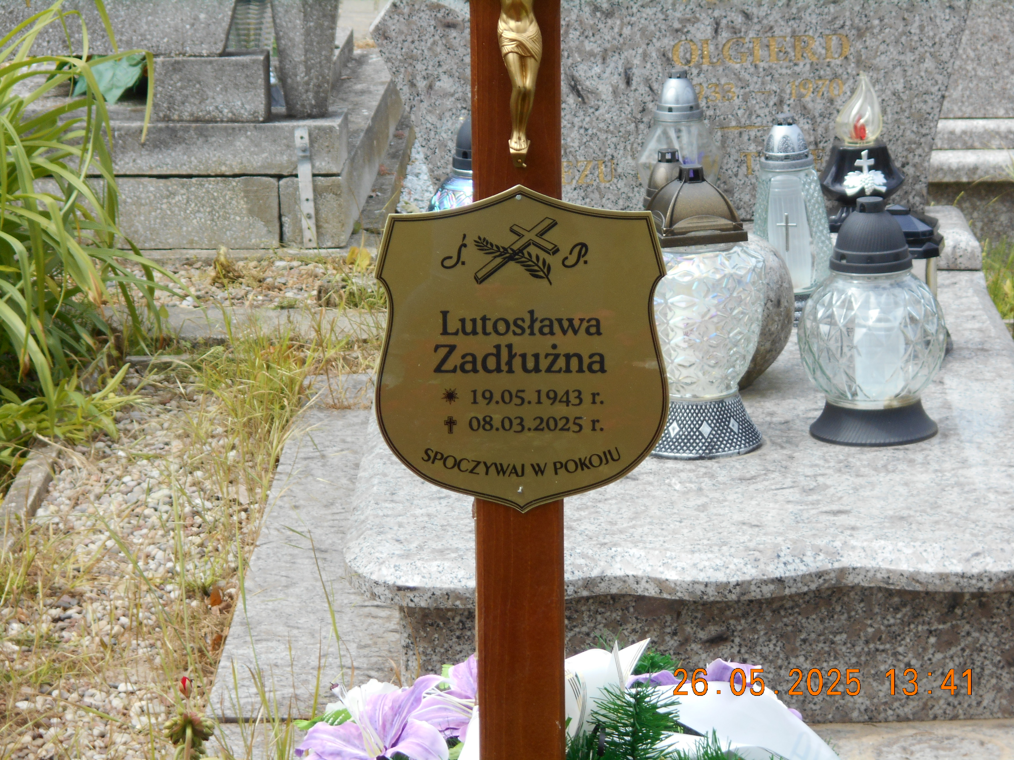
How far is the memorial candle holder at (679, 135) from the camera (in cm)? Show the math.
Edges: (683, 70), (644, 186)
Physical size ≈ 17.6 cm
Apparent size = sqrt((683 - 644)^2 + (186 - 70)^2) = 122 px
Focal length ≈ 3800 px
Depth = focal length * physical size / apparent size = 3800 * 17.6 / 122 = 548.2 cm
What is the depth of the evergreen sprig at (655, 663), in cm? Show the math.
Edges: (634, 668), (679, 664)
Physical size ≈ 4.3 cm
Apparent size = sqrt((679 - 634)^2 + (668 - 664)^2) = 45 px
Depth = focal length * physical size / apparent size = 3800 * 4.3 / 45 = 363.1 cm
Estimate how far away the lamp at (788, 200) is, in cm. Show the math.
Edges: (772, 126), (802, 308)
Physical size ≈ 24.7 cm
Apparent size = sqrt((802 - 772)^2 + (308 - 126)^2) = 184 px
Depth = focal length * physical size / apparent size = 3800 * 24.7 / 184 = 510.1 cm
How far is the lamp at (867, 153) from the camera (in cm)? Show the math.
Edges: (861, 72), (832, 231)
Physical size ≈ 22.9 cm
Apparent size = sqrt((861 - 832)^2 + (231 - 72)^2) = 162 px
Depth = focal length * physical size / apparent size = 3800 * 22.9 / 162 = 537.2 cm
